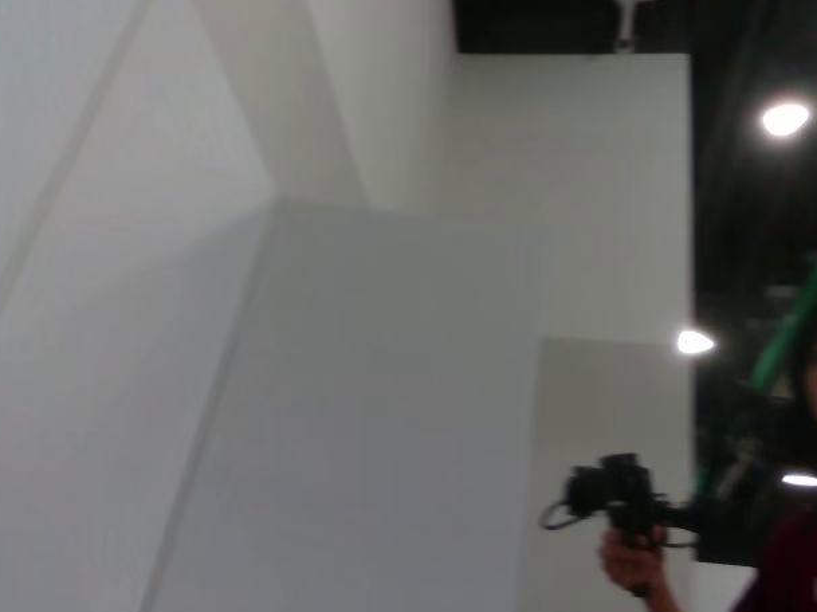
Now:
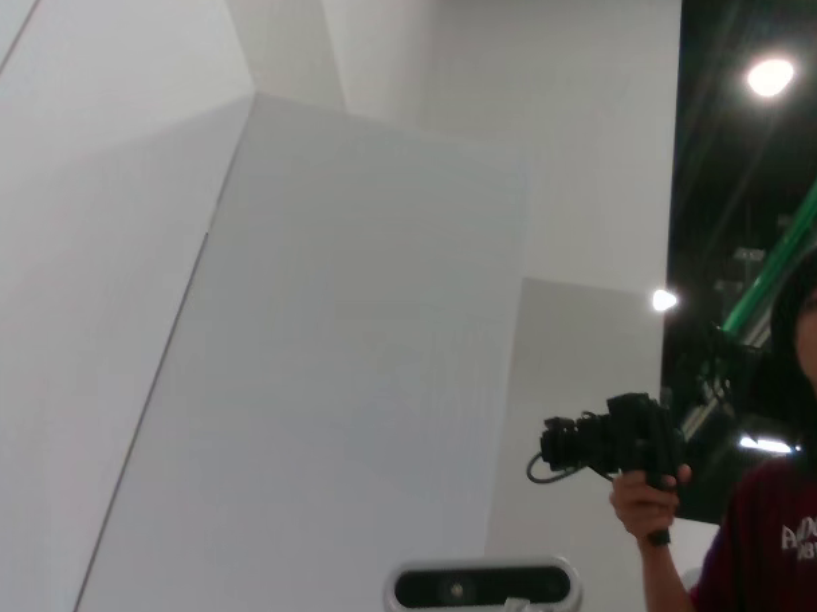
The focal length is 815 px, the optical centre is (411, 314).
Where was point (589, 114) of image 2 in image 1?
[602, 174]
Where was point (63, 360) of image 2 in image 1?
[101, 472]
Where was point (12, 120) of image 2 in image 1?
[49, 261]
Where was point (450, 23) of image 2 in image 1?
[461, 94]
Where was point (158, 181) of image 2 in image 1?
[185, 292]
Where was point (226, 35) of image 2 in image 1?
[243, 148]
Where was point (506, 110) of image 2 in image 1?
[520, 175]
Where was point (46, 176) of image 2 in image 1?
[81, 306]
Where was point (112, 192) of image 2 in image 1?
[142, 310]
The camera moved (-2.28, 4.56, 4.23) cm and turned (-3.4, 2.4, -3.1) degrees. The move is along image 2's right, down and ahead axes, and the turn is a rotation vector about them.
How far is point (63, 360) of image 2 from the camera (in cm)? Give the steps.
Match in image 1: (101, 472)
Lens distortion: small
Without the rotation = (101, 472) rotated by (3.4, -2.4, 3.1) degrees = (57, 407)
Disparity in y = 407 - 360 = 47 px
Pixels from centre = 407 - 314 = 93 px
Depth = (focal length · move down - pixels from centre · move ahead) / disparity = (815 · 4.56 - 93 · 4.23) / 47 = (3716.4 - 393.39) / 47 = 3323.01 / 47 = 70.7 cm
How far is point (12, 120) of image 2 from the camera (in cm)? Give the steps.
Match in image 1: (49, 261)
Lens distortion: small
Without the rotation = (49, 261) rotated by (3.4, -2.4, 3.1) degrees = (10, 190)
Disparity in y = 190 - 120 = 70 px
Pixels from centre = 190 - 314 = -124 px
Depth = (focal length · move down - pixels from centre · move ahead) / disparity = (815 · 4.56 - (-124) · 4.23) / 70 = (3716.4 - (-524.52)) / 70 = 4240.92 / 70 = 60.6 cm
